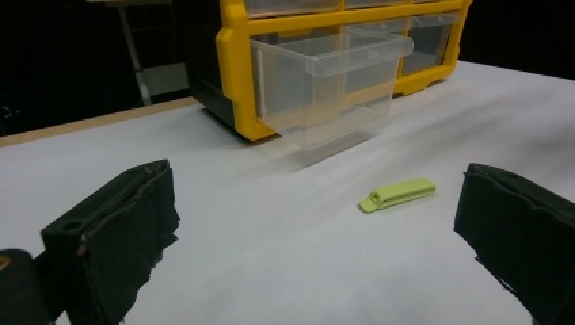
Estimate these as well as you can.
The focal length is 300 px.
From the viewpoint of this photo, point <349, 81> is 25 cm away.
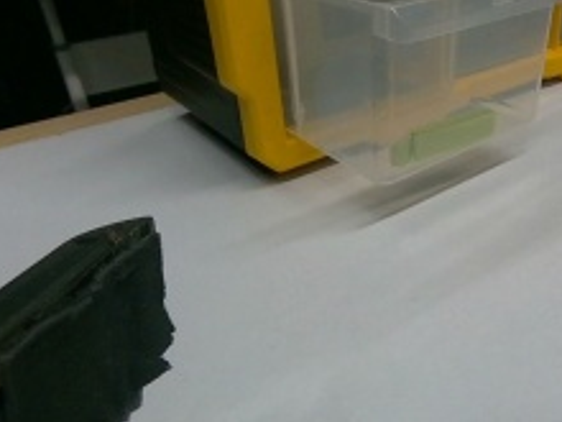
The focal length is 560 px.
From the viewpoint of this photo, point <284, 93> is 29 cm away.
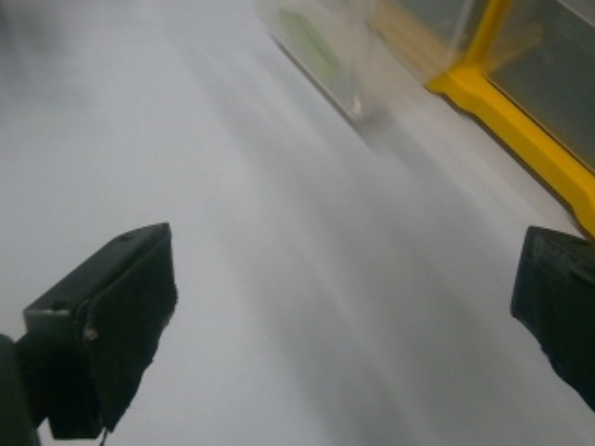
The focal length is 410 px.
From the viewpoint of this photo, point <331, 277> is 21 cm away.
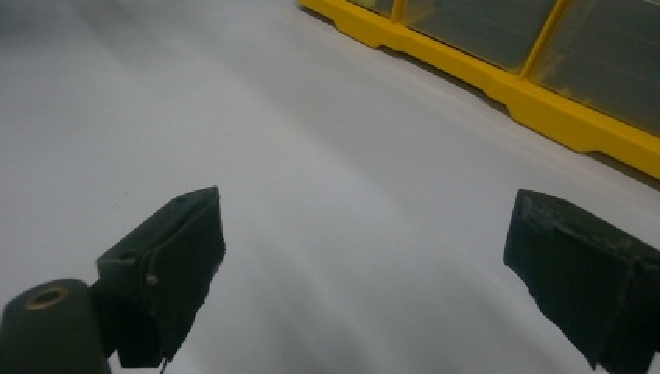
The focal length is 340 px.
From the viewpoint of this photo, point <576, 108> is 22 cm away.
